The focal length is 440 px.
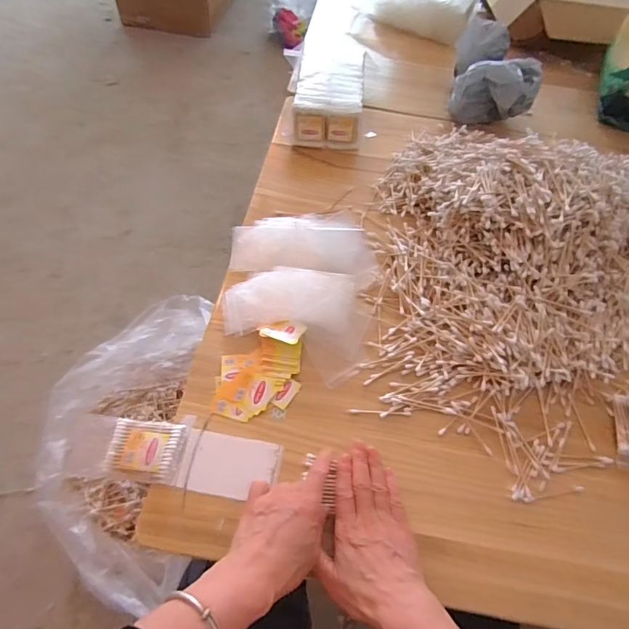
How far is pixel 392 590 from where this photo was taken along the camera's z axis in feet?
1.23

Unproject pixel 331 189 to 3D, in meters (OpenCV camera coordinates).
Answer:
(0.028, -0.206, 0.719)

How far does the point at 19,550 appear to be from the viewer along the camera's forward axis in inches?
34.17

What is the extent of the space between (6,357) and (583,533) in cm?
139.8

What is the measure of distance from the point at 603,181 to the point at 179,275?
109.3cm

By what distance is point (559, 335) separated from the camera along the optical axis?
0.52m

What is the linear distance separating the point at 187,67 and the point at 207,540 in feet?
5.74

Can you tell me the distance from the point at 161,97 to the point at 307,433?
5.135 ft

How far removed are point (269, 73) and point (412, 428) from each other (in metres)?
1.77

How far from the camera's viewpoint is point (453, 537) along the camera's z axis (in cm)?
44.6

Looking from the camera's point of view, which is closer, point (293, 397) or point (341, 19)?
point (293, 397)

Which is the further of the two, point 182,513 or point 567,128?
point 567,128

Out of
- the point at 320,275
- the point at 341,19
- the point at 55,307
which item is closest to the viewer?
the point at 320,275

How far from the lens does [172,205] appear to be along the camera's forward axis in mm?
1457

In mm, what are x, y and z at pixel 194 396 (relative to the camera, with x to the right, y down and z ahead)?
(-141, 96, 512)

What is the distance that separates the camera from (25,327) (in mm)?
1264

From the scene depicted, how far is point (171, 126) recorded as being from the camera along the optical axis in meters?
1.58

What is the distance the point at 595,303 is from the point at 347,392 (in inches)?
13.16

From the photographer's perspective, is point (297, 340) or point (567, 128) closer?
point (297, 340)

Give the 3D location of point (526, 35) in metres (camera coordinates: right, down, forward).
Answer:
(0.441, -0.581, 0.908)

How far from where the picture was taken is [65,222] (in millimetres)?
1323

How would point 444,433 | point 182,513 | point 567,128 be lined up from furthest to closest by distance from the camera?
point 567,128, point 444,433, point 182,513

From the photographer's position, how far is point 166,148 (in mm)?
1545
